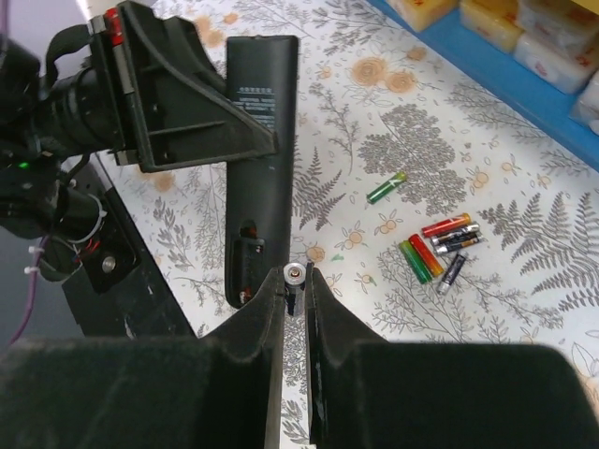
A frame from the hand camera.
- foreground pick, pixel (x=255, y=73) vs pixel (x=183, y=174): pixel (x=255, y=73)
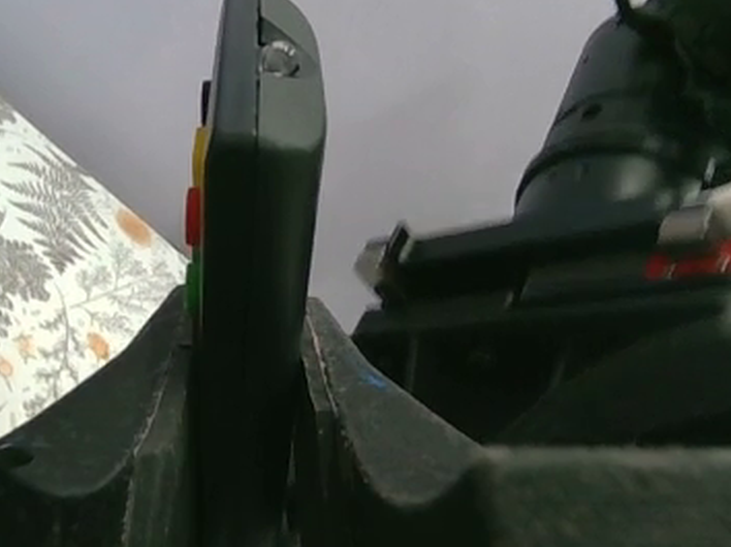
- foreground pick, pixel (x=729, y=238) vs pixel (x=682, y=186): pixel (x=729, y=238)
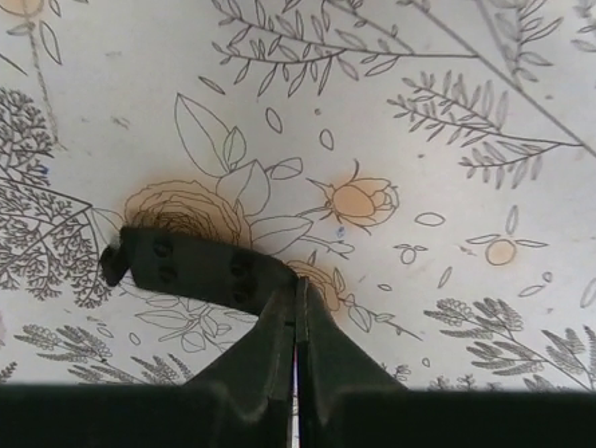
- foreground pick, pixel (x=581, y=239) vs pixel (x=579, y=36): pixel (x=579, y=36)
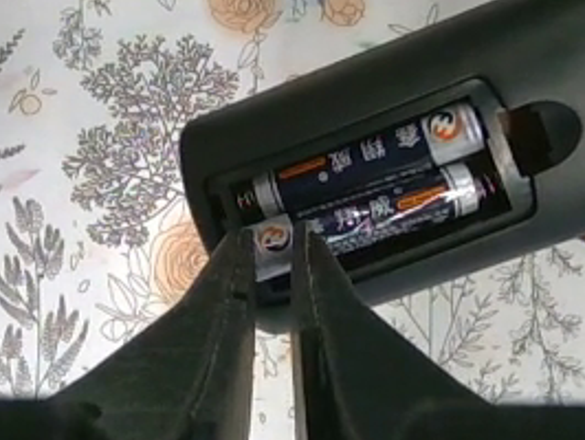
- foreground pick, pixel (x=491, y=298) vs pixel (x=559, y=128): pixel (x=559, y=128)
